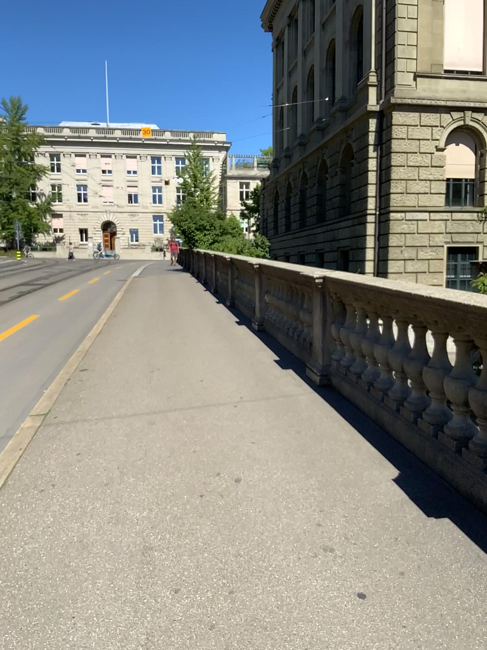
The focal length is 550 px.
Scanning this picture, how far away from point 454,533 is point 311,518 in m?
0.67

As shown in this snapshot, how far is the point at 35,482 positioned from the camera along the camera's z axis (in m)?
3.27

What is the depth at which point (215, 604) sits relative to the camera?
2.14 m

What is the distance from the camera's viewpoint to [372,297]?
395 centimetres

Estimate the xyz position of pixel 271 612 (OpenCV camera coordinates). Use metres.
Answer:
(0.10, 1.10, 2.09)

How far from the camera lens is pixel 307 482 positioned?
3141 mm

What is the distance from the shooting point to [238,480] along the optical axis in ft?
10.5

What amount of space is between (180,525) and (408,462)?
1.48m

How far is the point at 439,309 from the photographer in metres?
3.02

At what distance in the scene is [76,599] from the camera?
2205 mm

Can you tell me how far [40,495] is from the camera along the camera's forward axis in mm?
3113

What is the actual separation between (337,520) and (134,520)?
1.03 m

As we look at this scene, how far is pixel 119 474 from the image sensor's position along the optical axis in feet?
11.0

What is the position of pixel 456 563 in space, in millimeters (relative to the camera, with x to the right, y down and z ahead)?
(907, 1028, 2334)

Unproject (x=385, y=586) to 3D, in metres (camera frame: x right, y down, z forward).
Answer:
(0.57, 1.06, 2.20)

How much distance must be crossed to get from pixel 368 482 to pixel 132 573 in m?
1.42
